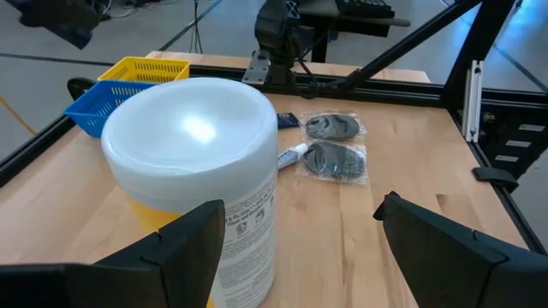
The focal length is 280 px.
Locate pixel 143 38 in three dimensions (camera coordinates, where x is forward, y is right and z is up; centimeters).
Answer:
(306.9, -148.3, 132.7)

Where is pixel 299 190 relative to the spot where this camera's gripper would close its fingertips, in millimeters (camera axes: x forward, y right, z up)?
(296, 23, -30)

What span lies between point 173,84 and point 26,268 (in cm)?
18.1

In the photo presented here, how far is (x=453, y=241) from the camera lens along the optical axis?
6.8 cm

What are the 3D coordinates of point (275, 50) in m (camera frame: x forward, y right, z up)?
(0.573, -0.002, 0.221)

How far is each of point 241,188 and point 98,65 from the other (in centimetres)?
302.2

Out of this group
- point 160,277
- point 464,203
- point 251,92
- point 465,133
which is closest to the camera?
point 160,277

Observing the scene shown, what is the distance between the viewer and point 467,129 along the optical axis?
1.651ft

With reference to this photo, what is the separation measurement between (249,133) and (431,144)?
43.9 centimetres

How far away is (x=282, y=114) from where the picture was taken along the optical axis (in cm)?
54.7

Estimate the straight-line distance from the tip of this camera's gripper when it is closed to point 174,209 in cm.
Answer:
7.8

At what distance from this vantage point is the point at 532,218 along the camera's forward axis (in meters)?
1.36

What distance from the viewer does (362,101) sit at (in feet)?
1.94

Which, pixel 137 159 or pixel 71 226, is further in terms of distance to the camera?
pixel 71 226

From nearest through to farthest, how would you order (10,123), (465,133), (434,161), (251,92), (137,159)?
(137,159), (251,92), (434,161), (465,133), (10,123)

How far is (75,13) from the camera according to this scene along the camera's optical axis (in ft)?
0.86

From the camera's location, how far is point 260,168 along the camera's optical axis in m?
0.16

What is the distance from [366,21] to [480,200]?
65.1cm

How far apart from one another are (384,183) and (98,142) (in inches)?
18.98

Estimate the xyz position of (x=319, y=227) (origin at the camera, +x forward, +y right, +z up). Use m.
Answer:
(0.360, 0.057, -0.091)

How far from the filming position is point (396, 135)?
50.7 centimetres

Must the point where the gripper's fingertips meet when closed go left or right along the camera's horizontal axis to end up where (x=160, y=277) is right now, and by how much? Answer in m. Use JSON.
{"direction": "left", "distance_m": 0.035}

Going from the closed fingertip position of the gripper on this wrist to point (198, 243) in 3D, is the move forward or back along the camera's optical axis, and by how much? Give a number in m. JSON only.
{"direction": "back", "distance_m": 0.031}

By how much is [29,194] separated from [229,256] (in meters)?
0.38

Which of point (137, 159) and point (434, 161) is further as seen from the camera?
point (434, 161)

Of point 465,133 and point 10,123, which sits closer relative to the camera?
point 465,133

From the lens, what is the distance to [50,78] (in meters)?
2.35
